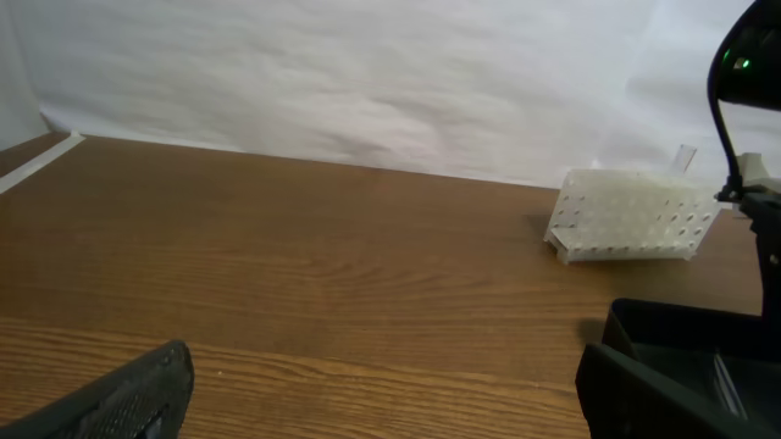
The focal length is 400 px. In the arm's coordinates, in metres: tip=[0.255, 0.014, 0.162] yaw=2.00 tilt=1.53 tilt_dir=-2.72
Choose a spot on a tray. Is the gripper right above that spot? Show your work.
Tray: at (696, 354)
Where the gripper would land: below the picture
Offset right in the picture ≈ 0.280 m
Offset up in the picture ≈ 0.192 m
Picture right, in the arm's axes = (cos(yaw), sin(yaw)) = (cos(2.00), sin(2.00)) = (-0.416, 0.909)
Picture up, in the arm's axes = (-sin(yaw), cos(yaw)) = (-0.909, -0.416)
Move = offset right * picture right + offset up * picture up = 0.280 * (-0.416, 0.909) + 0.192 * (-0.909, -0.416) = (-0.291, 0.175) m
Goal = tip + move = (0.255, 0.014) + (-0.291, 0.175) = (-0.036, 0.189) m
Distance to move = sqrt((-0.291)^2 + 0.175^2) = 0.340 m
Lined up (within 0.02 m)? 0.340 >= 0.02, so no
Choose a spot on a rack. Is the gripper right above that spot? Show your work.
Rack: at (629, 216)
Where the gripper would land: below the picture
Offset right in the picture ≈ 0.266 m
Offset up in the picture ≈ 0.334 m
Picture right, in the arm's axes = (cos(yaw), sin(yaw)) = (cos(2.00), sin(2.00)) = (-0.416, 0.909)
Picture up, in the arm's axes = (-sin(yaw), cos(yaw)) = (-0.909, -0.416)
Move = offset right * picture right + offset up * picture up = 0.266 * (-0.416, 0.909) + 0.334 * (-0.909, -0.416) = (-0.414, 0.103) m
Goal = tip + move = (0.255, 0.014) + (-0.414, 0.103) = (-0.159, 0.117) m
Distance to move = sqrt((-0.414)^2 + 0.103^2) = 0.427 m
Lined up (within 0.02 m)? 0.427 >= 0.02, so no
